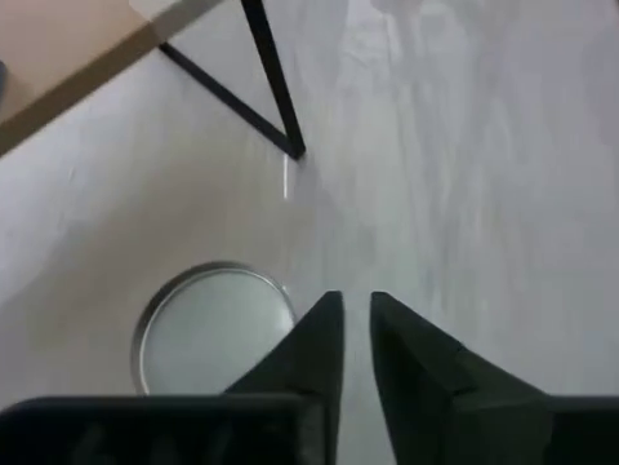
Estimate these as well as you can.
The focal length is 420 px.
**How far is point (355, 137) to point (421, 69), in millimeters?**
Around 83 millimeters, point to point.

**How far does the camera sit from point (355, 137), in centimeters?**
Roughly 31.3 centimeters.

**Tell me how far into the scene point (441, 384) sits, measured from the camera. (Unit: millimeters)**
About 60 millimeters.

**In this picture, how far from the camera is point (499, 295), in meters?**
I'd estimate 0.246 meters.

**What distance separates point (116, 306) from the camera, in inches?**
That's 11.2 inches.

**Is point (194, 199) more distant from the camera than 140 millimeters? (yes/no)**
yes

